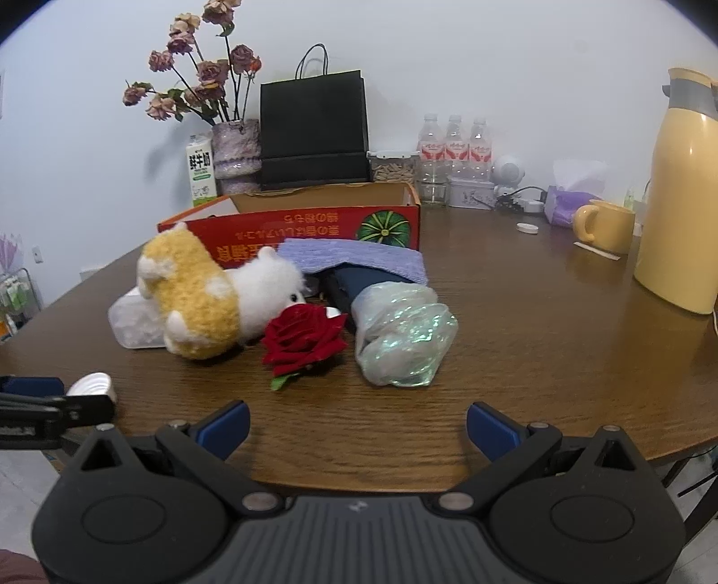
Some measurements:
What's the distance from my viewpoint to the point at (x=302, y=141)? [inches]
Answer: 27.0
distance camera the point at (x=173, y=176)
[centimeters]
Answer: 85.3
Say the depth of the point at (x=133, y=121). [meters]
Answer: 0.757
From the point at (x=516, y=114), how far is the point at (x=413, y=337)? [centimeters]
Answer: 82.9
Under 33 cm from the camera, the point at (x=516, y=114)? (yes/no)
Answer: no
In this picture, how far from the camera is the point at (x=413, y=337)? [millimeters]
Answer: 181
